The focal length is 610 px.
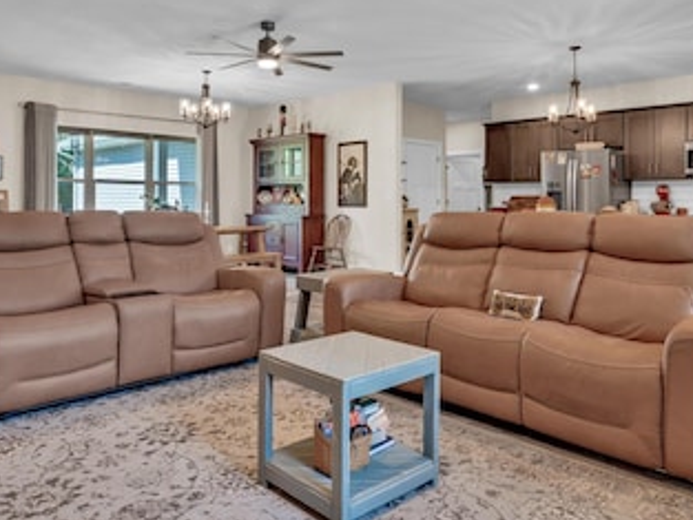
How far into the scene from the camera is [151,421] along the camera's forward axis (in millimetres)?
3116

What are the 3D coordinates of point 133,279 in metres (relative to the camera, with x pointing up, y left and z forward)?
(-0.11, 1.35, 4.01)

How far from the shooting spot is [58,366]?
10.6ft

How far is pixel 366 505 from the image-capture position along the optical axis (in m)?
2.16

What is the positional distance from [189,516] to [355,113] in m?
6.20

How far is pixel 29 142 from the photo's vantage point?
725 centimetres

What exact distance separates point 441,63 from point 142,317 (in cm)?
412

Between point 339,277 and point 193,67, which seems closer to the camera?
point 339,277

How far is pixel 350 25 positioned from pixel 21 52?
338 cm

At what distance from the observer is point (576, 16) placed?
451 centimetres

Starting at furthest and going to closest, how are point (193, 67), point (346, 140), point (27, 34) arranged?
point (346, 140), point (193, 67), point (27, 34)

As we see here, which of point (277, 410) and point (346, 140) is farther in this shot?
point (346, 140)

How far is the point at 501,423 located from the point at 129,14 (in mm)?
3990

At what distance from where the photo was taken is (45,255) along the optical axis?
3.76m

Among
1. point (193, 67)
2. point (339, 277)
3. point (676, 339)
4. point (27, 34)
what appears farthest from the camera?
point (193, 67)

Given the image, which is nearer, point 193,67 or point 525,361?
point 525,361

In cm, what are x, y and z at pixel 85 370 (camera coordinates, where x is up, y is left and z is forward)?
(-55, 135, 332)

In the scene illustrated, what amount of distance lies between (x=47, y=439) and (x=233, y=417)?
32.4 inches

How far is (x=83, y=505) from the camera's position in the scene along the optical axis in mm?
2329

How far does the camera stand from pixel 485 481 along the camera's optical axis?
2.44 metres

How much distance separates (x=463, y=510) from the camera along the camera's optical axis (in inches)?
88.2

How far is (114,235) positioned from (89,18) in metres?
1.98

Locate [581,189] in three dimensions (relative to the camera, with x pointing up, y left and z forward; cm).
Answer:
(86, -278, 706)
